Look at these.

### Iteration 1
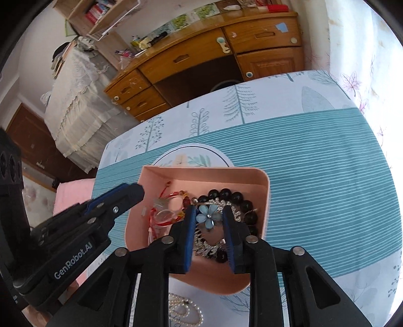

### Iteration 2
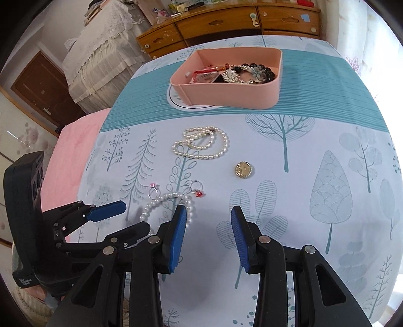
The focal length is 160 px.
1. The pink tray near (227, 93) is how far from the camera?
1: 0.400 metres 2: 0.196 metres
2
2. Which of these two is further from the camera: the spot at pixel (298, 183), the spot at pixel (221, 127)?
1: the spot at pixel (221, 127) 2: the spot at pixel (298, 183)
1
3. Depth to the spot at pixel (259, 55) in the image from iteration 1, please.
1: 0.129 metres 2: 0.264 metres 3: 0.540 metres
3
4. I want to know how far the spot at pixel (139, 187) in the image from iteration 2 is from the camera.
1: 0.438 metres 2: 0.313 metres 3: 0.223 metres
3
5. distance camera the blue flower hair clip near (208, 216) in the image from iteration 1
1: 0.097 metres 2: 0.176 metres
2
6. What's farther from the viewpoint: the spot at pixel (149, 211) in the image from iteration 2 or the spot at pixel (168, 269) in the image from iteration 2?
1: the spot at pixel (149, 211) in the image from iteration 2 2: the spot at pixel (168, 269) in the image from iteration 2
1
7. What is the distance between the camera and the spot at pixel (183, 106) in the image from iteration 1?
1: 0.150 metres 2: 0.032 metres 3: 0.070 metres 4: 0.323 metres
4
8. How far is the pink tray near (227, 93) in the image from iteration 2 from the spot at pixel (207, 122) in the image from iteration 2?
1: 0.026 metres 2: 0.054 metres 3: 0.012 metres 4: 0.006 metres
2
